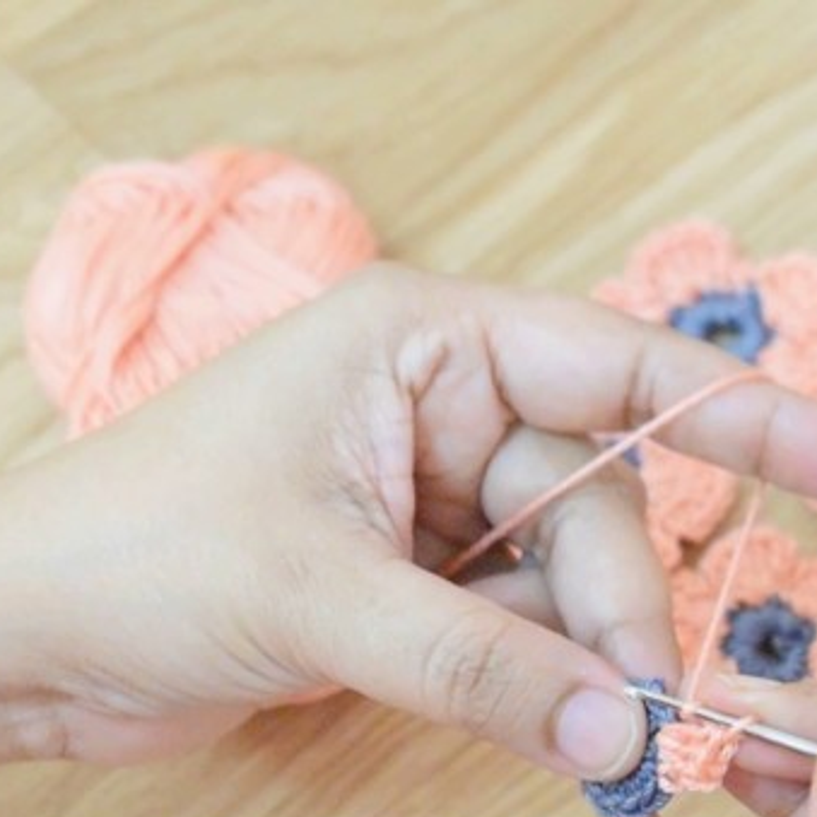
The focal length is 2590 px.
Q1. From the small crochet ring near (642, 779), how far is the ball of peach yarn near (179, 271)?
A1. 5.9 inches

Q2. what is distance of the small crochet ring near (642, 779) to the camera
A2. 16.4 inches

